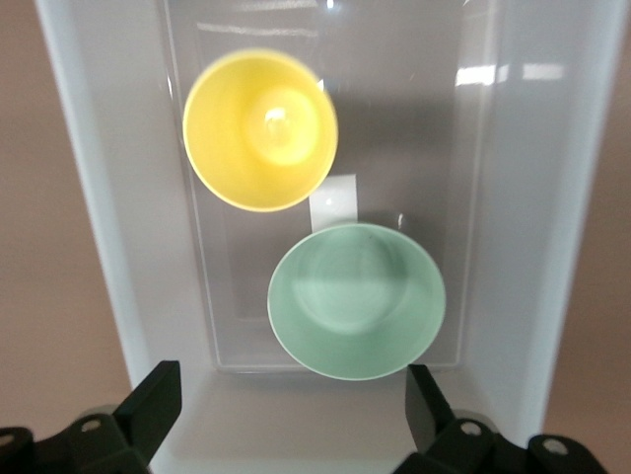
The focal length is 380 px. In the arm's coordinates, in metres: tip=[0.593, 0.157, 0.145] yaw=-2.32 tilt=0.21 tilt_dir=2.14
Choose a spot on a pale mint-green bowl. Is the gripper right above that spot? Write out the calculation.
Pale mint-green bowl: at (356, 296)
Where the gripper would land: (314, 267)
Error right in the image: about 0.033 m
Error up in the image: about -0.027 m
Image right, in the arm's axes = (cos(yaw), sin(yaw)) = (cos(-2.32), sin(-2.32)) = (-0.681, -0.732)
Image up, in the arm's axes = (-sin(yaw), cos(yaw)) = (0.732, -0.681)
Move = error right * image right + error up * image up = 0.033 * (-0.681, -0.732) + (-0.027) * (0.732, -0.681) = (-0.042, -0.006) m
Target = tip + move = (0.593, 0.157) + (-0.042, -0.006) = (0.551, 0.151) m
Length of the move = sqrt((-0.042)^2 + (-0.006)^2) = 0.042 m
Lined up (within 0.02 m)? 0.042 >= 0.02, so no
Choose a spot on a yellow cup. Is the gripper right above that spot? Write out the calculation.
Yellow cup: at (259, 127)
Where the gripper would land: (314, 267)
Error right in the image: about -0.035 m
Error up in the image: about 0.107 m
Image right, in the arm's axes = (cos(yaw), sin(yaw)) = (cos(-2.32), sin(-2.32)) = (-0.681, -0.732)
Image up, in the arm's axes = (-sin(yaw), cos(yaw)) = (0.732, -0.681)
Move = error right * image right + error up * image up = -0.035 * (-0.681, -0.732) + 0.107 * (0.732, -0.681) = (0.102, -0.047) m
Target = tip + move = (0.593, 0.157) + (0.102, -0.047) = (0.695, 0.110) m
Length of the move = sqrt(0.102^2 + (-0.047)^2) = 0.112 m
Lined up (within 0.02 m)? 0.112 >= 0.02, so no
